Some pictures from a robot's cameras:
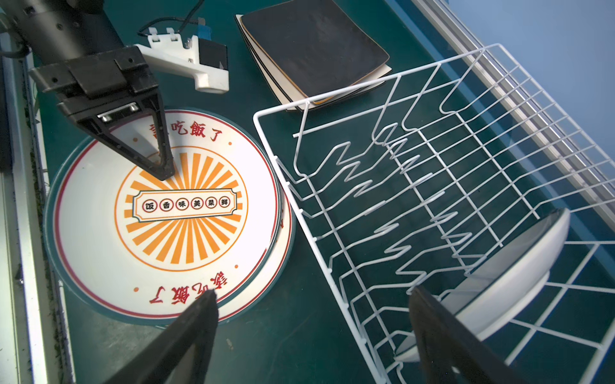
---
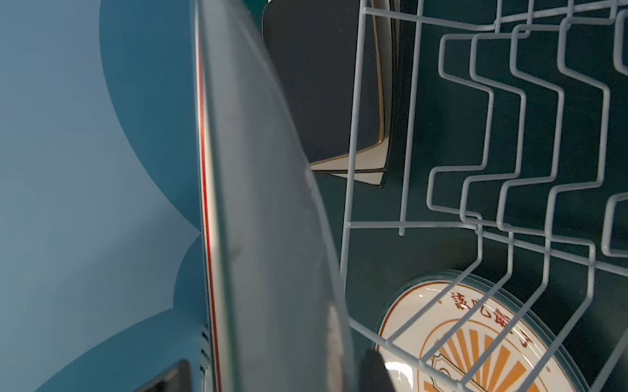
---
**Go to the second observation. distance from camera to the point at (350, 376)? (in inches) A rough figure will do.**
3

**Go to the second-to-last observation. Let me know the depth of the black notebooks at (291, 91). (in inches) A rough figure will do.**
13

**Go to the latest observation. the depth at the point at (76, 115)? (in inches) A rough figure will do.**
26

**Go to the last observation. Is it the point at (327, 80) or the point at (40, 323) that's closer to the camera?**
point at (327, 80)

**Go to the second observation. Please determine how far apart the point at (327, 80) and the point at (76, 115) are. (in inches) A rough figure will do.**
17

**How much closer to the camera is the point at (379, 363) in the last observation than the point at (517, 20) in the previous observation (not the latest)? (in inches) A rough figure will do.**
12

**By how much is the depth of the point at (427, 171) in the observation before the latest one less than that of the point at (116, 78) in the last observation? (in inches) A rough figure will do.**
12

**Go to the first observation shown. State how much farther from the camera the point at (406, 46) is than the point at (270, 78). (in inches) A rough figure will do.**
6

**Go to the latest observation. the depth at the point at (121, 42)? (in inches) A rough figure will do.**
26

